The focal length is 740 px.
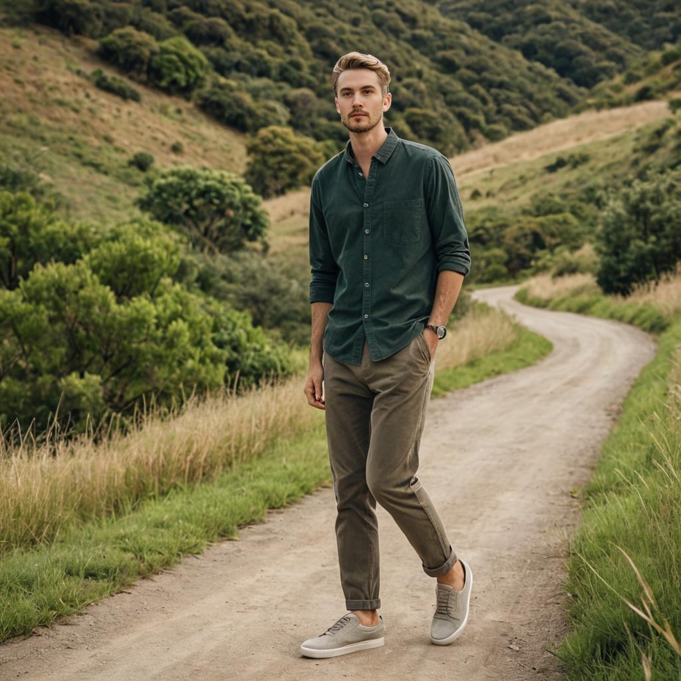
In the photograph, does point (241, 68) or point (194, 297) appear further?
point (241, 68)

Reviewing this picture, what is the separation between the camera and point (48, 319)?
1000 cm

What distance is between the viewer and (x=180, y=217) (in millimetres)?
23266

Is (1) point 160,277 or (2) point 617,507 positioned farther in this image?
(1) point 160,277

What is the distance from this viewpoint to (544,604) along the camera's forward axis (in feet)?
13.0

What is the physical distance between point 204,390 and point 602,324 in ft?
50.0

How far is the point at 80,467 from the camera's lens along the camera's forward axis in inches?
228

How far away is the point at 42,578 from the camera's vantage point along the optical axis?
4031mm

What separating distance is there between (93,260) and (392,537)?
24.3 feet

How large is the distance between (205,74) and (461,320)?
178 ft

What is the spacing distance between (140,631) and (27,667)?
1.84 ft

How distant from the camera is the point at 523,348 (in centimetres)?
1738

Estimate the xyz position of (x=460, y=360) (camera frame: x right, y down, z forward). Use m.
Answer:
(2.34, 0.40, 14.54)

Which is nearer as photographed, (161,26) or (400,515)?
(400,515)

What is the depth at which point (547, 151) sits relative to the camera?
60031 mm

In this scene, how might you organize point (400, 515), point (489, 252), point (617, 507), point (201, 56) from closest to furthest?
point (400, 515)
point (617, 507)
point (489, 252)
point (201, 56)

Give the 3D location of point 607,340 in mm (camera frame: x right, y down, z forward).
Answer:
(6610, 8, 18438)

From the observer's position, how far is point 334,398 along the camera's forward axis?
3332mm

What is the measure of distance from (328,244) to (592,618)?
6.62 ft

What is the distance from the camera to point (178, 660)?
328 cm

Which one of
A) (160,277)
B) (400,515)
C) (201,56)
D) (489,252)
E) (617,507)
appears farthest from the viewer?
(201,56)

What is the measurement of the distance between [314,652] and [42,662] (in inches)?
47.5

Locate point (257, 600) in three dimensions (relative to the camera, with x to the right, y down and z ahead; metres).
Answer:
(-0.45, 1.43, 4.08)
